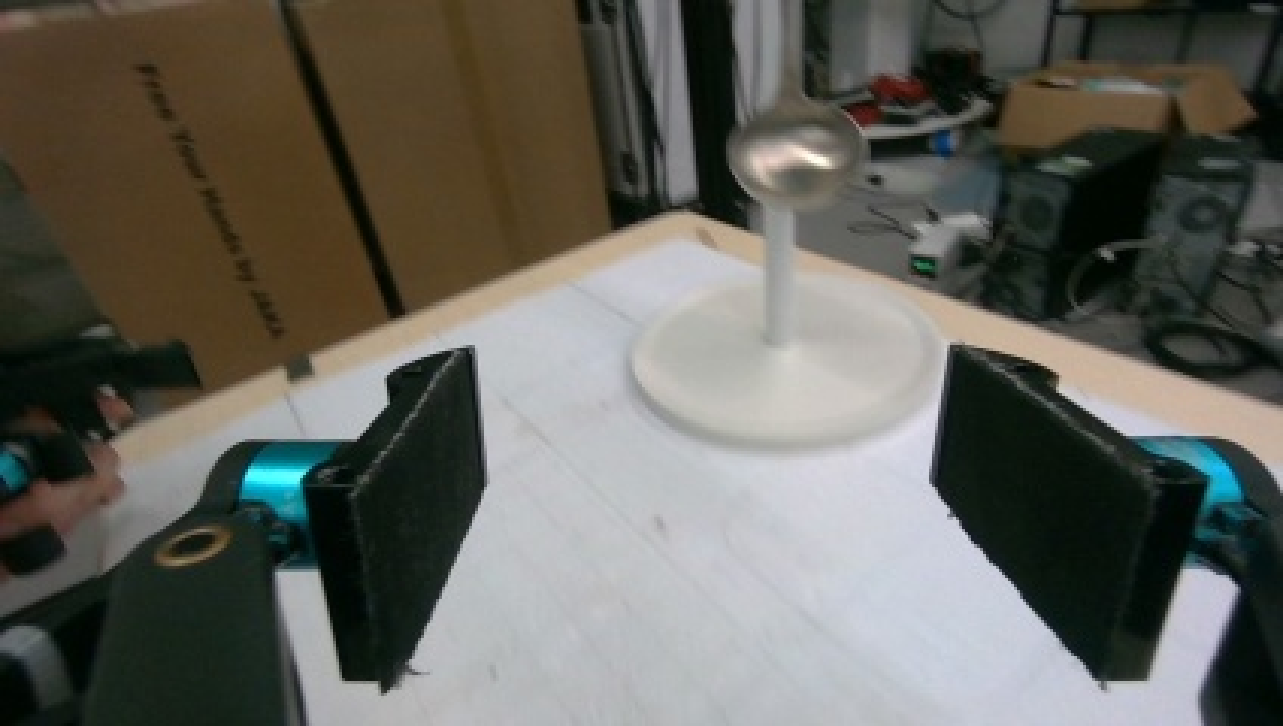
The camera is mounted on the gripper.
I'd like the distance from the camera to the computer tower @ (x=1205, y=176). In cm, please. 134.1 cm
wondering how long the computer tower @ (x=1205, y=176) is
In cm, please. 40.0 cm
